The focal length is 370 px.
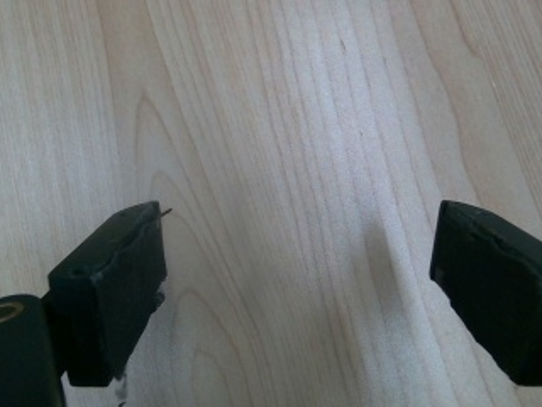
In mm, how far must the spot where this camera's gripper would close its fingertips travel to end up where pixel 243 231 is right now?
29

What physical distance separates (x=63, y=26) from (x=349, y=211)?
135 mm

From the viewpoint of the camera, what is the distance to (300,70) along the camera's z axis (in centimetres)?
14.2

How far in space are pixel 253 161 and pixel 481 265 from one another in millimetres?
85

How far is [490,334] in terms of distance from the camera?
0.074 m

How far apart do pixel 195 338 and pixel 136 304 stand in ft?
0.185

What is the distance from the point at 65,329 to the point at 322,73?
0.393 ft

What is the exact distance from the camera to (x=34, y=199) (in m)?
0.138

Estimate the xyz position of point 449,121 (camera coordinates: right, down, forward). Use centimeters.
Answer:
(6.7, -3.1, 13.9)

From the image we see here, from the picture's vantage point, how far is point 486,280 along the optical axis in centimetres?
7.4

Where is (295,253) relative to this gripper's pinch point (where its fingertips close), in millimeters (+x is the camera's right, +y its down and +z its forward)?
(1, 12, 21)

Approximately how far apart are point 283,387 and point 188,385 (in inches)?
1.31

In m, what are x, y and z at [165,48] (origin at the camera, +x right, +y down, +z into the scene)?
(-0.042, -0.061, 0.144)

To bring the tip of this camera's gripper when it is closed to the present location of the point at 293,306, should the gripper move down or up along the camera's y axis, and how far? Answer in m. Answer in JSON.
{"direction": "down", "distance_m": 0.030}

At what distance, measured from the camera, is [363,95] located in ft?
0.461

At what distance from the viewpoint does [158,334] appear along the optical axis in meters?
0.131

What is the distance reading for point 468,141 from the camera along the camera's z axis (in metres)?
0.138

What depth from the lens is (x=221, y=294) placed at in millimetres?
132

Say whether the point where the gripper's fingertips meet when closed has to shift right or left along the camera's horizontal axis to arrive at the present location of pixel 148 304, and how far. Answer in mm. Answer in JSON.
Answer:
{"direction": "left", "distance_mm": 37}

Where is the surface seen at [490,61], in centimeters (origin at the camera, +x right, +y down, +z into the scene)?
(8.5, -5.5, 14.1)

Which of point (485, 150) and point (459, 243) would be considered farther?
point (485, 150)

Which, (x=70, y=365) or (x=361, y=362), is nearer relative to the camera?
(x=70, y=365)

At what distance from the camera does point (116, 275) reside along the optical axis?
0.229ft

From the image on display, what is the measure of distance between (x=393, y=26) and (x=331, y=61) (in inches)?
1.14

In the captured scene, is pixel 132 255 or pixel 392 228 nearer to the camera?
pixel 132 255
